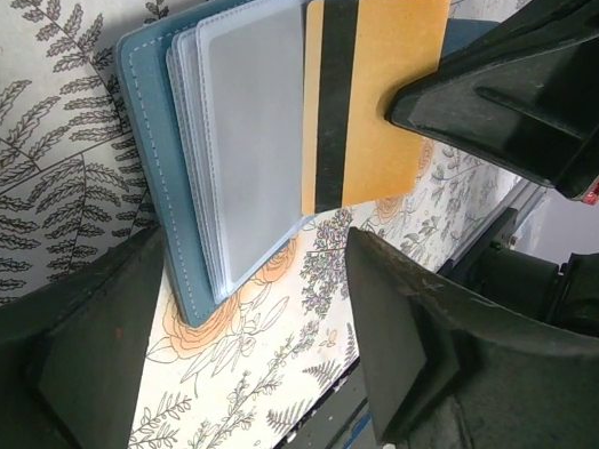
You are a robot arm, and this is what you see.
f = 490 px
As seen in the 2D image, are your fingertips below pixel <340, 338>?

No.

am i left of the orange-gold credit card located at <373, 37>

Yes.

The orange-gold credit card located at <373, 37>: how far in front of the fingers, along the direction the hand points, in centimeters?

6.8 cm.

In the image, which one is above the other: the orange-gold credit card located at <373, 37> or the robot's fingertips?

The orange-gold credit card located at <373, 37>.

